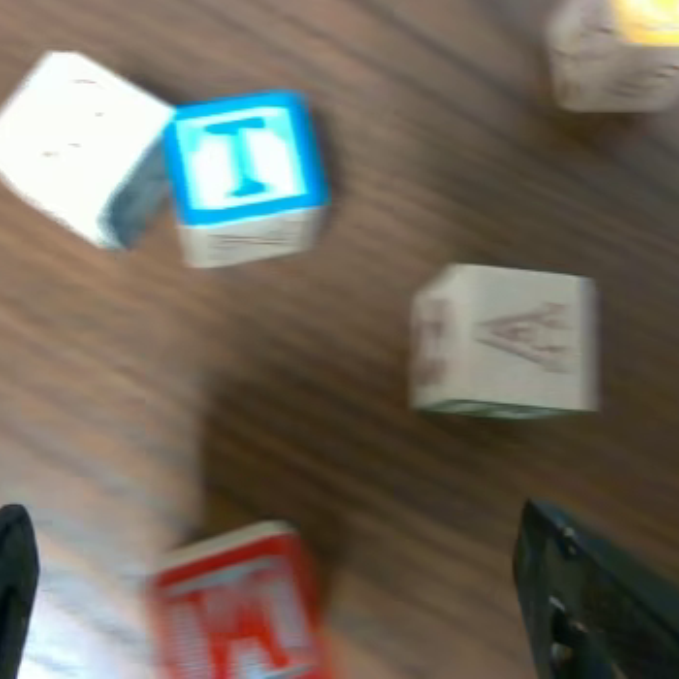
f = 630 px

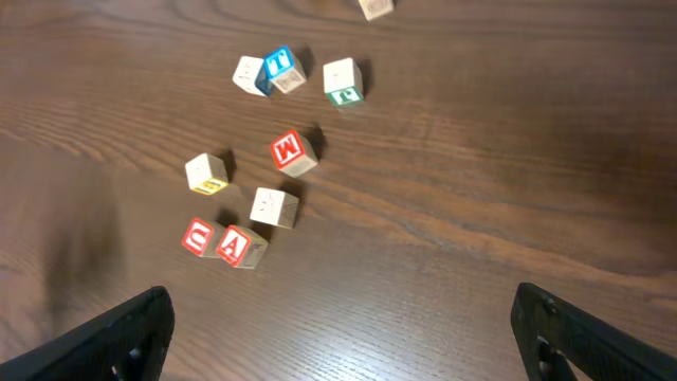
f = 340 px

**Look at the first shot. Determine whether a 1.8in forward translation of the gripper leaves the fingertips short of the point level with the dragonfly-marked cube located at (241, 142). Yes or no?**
Yes

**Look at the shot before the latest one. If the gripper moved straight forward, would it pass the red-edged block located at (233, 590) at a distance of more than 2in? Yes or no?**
No

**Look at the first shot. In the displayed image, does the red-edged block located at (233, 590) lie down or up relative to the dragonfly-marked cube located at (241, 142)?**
Down

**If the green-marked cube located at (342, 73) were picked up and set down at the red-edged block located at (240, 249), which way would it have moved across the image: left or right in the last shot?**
Left

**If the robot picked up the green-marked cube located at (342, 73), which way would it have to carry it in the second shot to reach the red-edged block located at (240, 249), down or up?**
Down

